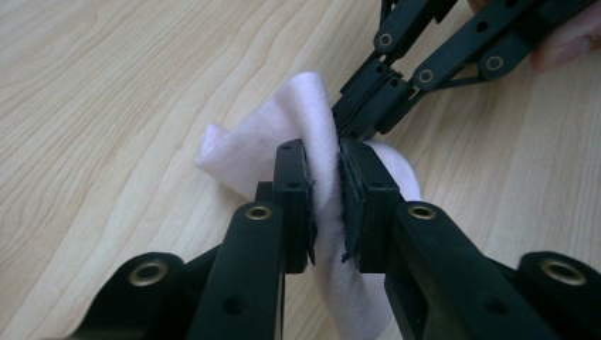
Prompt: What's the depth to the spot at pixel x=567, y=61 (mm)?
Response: It's about 108 mm away.

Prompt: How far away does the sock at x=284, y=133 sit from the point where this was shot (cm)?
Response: It's about 10.1 cm away.

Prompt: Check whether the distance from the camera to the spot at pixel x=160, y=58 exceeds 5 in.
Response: yes

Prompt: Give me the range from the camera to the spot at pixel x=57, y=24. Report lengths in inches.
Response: The spot at pixel x=57, y=24 sits about 8.1 in away.

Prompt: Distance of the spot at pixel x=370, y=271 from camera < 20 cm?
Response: yes

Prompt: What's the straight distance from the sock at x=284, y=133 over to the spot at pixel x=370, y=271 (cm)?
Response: Close to 5.0 cm.

